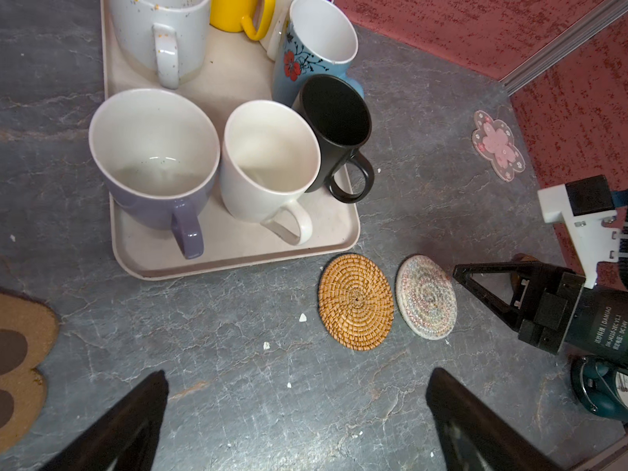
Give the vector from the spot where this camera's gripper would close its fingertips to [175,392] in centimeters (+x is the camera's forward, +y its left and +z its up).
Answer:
(13.0, 11.5, -7.8)

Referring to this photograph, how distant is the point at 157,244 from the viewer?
0.247 m

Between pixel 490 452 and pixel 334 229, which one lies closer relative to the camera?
pixel 490 452

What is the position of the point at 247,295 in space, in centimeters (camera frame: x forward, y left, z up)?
(27.5, 7.1, -5.9)

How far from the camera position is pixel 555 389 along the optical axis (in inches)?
17.74

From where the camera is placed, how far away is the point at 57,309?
20.4cm

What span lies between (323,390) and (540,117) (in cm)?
79.6

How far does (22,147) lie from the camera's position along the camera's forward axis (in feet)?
0.723

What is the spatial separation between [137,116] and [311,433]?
31.5cm

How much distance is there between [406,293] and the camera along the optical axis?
0.362 meters

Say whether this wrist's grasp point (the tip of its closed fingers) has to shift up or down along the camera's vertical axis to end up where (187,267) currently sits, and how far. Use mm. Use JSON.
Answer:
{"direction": "up", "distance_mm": 21}

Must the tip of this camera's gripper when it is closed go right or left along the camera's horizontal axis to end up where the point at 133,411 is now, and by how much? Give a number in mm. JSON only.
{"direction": "left", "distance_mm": 45}

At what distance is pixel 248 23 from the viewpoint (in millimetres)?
334

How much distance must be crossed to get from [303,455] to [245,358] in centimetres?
10.4

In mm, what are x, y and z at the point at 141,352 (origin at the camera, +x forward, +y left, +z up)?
(221, 150, -95)

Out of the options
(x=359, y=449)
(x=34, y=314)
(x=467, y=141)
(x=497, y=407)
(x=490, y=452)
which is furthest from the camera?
(x=467, y=141)

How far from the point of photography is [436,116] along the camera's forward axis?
0.521 m

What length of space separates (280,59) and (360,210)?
0.199 metres

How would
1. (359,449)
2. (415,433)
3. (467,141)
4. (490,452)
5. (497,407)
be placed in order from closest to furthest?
(490,452)
(359,449)
(415,433)
(497,407)
(467,141)

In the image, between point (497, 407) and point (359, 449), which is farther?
point (497, 407)

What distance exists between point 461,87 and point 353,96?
44.5 centimetres

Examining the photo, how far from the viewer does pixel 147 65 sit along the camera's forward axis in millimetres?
258

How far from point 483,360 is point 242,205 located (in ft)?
1.315

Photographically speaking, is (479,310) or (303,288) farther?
(479,310)

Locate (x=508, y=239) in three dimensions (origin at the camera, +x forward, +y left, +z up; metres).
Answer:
(0.512, -0.357, -0.006)

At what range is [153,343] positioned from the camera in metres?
0.227

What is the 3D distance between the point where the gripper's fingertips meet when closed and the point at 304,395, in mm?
208
